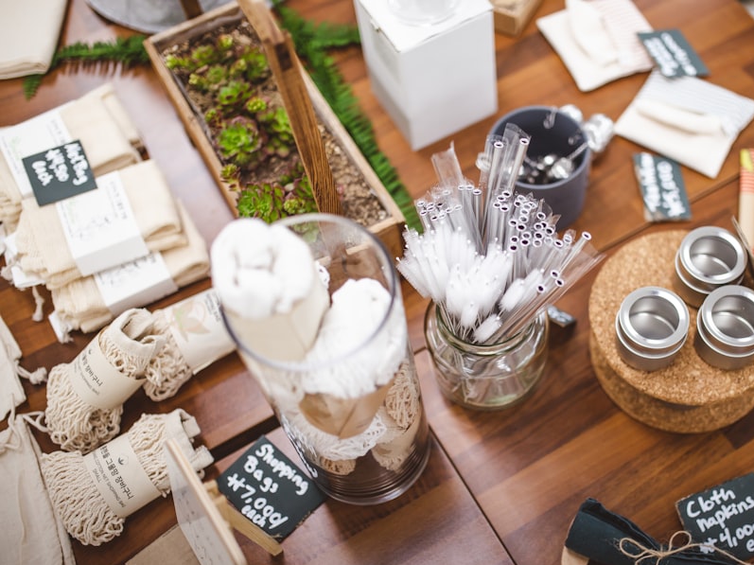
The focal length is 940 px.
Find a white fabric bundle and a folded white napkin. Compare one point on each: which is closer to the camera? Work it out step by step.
White fabric bundle: pixel (90, 496), depth ≈ 88.4 cm
Folded white napkin: pixel (94, 224), depth ≈ 99.9 cm
Depths: 88.4 < 99.9
Closer: white fabric bundle
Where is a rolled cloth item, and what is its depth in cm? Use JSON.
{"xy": [646, 564], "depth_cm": 86.3}
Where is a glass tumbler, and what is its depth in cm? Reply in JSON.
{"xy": [350, 378], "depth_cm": 69.9}
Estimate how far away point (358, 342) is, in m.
0.71
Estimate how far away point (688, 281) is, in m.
0.92
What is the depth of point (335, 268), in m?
0.78
